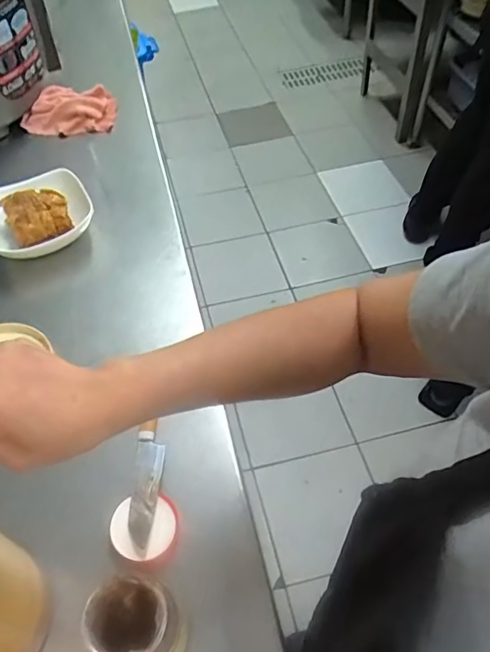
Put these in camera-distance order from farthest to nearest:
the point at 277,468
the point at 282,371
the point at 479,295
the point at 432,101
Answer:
the point at 432,101, the point at 277,468, the point at 282,371, the point at 479,295

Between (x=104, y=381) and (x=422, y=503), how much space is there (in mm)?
188

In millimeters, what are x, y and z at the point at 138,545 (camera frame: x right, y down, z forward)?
(-95, 195, 447)

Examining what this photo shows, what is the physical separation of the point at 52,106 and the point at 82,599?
0.78 m

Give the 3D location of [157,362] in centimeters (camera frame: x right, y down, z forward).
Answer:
(-5.6, 2.4, 32.4)

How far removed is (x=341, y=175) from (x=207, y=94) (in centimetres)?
92.8

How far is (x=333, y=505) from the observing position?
1340mm

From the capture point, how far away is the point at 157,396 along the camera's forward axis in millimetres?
318

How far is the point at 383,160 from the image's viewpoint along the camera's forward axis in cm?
224.6

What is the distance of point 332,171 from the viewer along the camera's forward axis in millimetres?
2168

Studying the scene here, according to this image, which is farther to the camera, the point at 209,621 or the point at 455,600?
the point at 209,621

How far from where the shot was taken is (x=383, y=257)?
1.86 m

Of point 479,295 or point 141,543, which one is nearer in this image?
point 479,295

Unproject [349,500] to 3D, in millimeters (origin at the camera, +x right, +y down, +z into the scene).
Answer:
(274, 459, 1343)

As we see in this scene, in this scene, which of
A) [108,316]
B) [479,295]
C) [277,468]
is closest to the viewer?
[479,295]

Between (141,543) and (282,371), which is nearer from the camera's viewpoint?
(282,371)

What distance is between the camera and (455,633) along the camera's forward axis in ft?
0.70

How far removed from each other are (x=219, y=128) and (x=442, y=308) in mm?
2207

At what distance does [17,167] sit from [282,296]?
1045mm

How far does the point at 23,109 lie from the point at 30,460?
790 millimetres

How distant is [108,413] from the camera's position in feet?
0.99

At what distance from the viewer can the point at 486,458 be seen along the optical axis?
23.5 cm

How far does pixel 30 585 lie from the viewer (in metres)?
0.42
